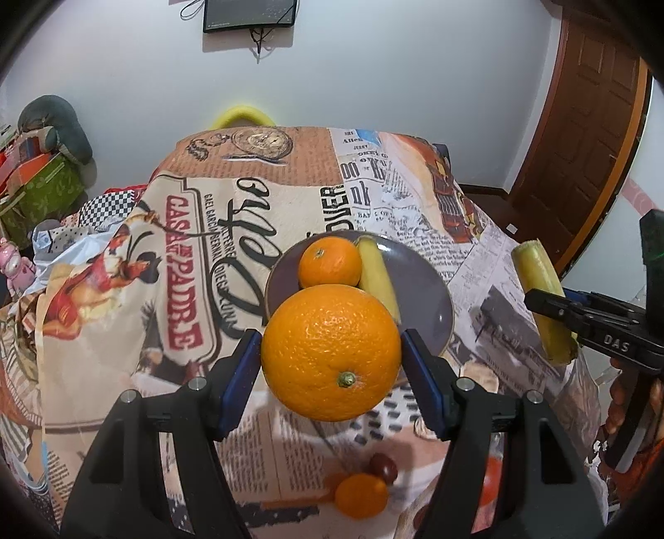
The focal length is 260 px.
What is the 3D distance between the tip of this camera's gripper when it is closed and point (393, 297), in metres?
0.122

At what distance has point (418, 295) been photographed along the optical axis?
0.272m

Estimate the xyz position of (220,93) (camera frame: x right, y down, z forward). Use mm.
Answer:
(-527, -817, 908)

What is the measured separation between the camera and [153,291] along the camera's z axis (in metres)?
0.225

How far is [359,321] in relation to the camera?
0.097 m

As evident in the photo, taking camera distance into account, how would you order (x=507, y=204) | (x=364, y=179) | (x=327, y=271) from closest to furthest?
(x=327, y=271) < (x=364, y=179) < (x=507, y=204)

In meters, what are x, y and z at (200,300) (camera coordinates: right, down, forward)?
(-0.139, 0.035, 0.241)

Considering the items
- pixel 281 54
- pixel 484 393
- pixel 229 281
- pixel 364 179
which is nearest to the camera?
pixel 484 393

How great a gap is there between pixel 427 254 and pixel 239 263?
24.4 cm

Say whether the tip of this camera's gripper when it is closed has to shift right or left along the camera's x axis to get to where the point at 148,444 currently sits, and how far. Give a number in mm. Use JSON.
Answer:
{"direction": "left", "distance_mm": 54}

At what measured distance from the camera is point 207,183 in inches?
14.58

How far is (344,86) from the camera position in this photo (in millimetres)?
1047

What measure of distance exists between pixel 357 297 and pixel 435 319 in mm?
175

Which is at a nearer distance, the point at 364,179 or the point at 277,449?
the point at 277,449

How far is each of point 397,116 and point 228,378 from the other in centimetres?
151.7

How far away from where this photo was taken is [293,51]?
0.853 meters

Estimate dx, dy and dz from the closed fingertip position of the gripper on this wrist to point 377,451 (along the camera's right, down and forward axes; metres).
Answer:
(0.035, 0.112, 0.032)

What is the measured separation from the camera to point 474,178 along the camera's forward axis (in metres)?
1.729

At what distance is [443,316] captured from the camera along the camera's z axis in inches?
9.70

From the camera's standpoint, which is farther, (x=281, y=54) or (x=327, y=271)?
(x=281, y=54)

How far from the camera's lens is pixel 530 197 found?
1575 mm

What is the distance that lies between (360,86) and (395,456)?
1408 millimetres

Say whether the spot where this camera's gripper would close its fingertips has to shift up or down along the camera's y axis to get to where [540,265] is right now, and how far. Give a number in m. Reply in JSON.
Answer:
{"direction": "up", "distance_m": 0.036}

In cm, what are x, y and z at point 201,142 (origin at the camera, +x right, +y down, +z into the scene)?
(-25.7, -24.5, 40.9)

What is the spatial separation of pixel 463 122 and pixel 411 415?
5.787 feet

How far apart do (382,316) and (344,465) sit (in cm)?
14.1

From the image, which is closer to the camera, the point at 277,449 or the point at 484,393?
the point at 484,393
